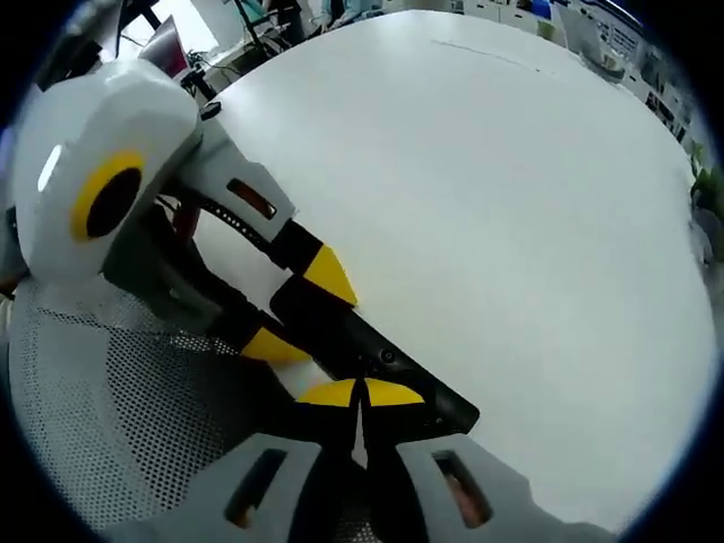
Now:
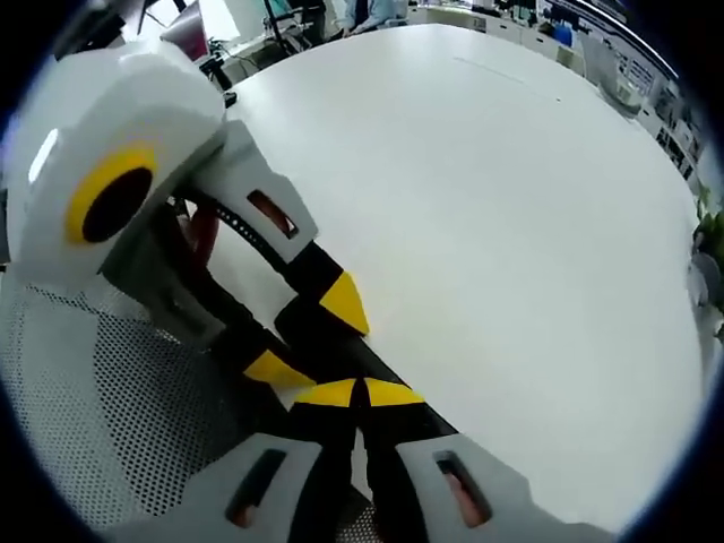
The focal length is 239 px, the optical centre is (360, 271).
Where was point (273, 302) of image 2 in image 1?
[266, 285]
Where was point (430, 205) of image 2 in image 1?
[411, 176]
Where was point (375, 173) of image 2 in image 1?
[355, 153]
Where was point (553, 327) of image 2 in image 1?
[551, 285]
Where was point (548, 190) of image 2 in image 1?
[531, 152]
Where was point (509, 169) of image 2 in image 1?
[489, 135]
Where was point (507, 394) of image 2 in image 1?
[508, 357]
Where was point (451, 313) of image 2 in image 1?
[440, 277]
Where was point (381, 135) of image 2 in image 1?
[360, 118]
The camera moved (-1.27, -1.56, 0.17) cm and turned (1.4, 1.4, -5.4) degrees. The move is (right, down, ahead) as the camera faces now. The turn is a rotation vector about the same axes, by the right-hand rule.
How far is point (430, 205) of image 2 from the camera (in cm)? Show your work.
Same point in image 1: (411, 176)
Lens distortion: too large to triangulate
Estimated depth ≈ 18.0 cm
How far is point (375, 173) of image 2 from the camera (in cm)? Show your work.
Same point in image 1: (355, 153)
Lens distortion: too large to triangulate
Estimated depth ≈ 20.3 cm
